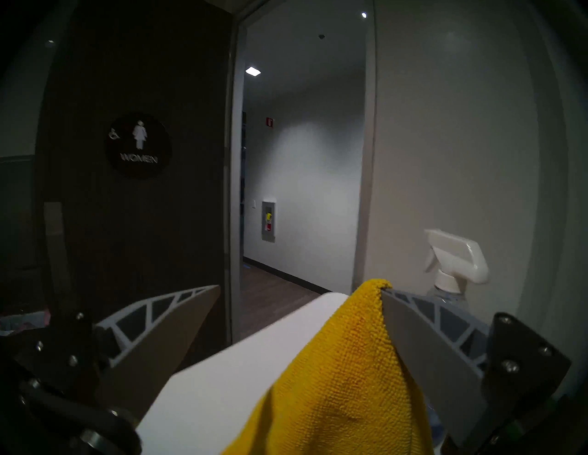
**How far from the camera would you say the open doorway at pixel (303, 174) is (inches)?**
Approximately 117.6 inches.

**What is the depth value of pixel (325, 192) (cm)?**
275.6 centimetres.

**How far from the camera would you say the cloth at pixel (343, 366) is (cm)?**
About 9.7 centimetres from the camera.

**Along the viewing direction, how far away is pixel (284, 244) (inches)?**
Estimated at 132.4 inches.

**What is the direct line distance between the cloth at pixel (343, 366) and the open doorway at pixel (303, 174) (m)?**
About 2.999 metres apart.

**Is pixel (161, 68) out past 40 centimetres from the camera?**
yep

